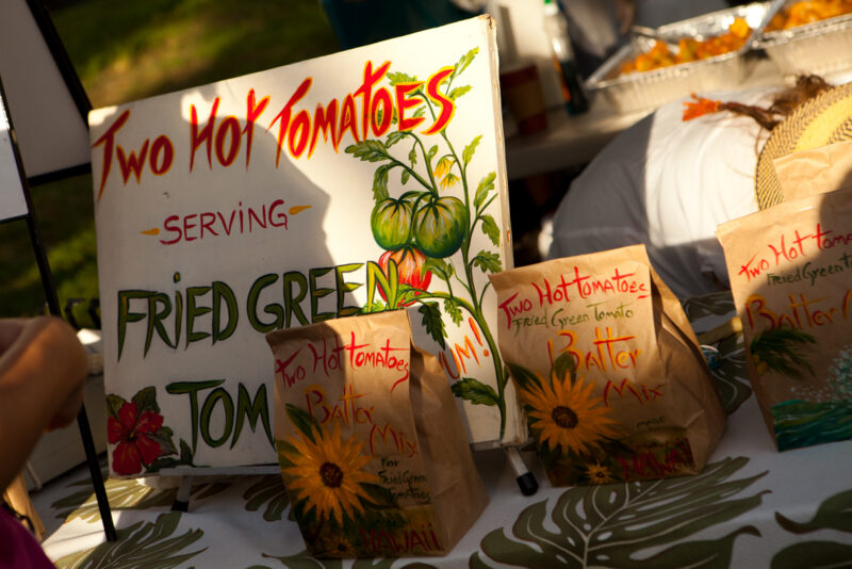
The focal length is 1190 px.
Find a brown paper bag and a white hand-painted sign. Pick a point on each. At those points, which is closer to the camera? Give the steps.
Brown paper bag: pixel (371, 441), depth: about 109.7 cm
White hand-painted sign: pixel (297, 238), depth: about 127.4 cm
Compare the depths: 109.7 < 127.4
Answer: brown paper bag
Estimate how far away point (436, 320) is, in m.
1.20
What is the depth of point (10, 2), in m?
1.46
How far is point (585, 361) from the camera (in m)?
1.09
